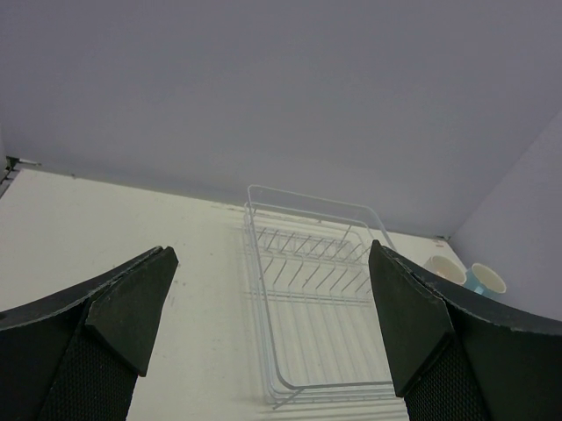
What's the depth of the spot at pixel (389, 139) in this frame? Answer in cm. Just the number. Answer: 81.6
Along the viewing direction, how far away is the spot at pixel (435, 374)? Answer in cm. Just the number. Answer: 8.6
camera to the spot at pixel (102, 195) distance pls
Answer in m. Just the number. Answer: 0.687
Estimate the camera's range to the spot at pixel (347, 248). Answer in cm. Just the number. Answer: 84.1
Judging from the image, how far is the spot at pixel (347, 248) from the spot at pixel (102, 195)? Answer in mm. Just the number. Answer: 558
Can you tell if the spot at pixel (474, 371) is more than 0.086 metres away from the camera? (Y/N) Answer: N
